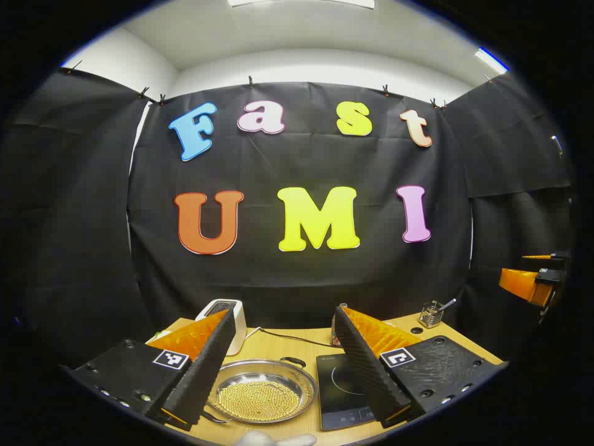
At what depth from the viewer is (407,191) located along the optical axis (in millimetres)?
777

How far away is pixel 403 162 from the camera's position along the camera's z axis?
785 mm

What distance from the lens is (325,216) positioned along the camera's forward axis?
0.761 metres

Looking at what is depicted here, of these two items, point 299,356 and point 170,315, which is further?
point 170,315

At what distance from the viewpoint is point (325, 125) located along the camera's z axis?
0.776 m

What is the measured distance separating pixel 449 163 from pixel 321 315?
1.029 metres

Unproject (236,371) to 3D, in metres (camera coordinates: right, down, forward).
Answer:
(-0.149, 0.430, 0.349)

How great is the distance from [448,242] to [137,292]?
1.462m

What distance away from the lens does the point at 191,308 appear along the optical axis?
2.314 feet

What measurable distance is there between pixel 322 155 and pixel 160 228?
2.547ft

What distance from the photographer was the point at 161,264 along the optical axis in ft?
2.291

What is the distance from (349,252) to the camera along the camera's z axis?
75.9 cm

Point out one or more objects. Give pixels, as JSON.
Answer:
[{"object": "pot", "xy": [260, 391]}]

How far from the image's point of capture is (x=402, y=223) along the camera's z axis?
77.7cm

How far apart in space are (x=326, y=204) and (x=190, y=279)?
657mm

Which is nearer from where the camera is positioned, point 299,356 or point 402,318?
point 299,356

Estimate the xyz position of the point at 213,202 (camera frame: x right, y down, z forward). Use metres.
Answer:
(-0.331, -0.092, 0.738)

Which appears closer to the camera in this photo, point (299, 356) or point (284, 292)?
point (299, 356)
